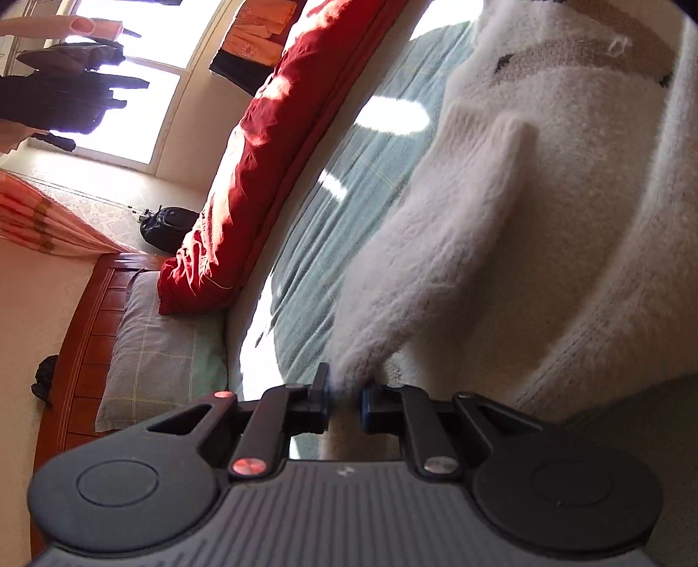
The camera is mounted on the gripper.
Camera distance of the black bag? Answer in a sentence. Write skip for anything that's not in the picture.

It's about 1.4 m away.

How far does the camera sit from point (98, 269)? Tell me briefly.

Estimated at 1.1 m.

What distance separates point (154, 116) from point (333, 102)? Answer in a sentence.

It comes to 2.0 m.

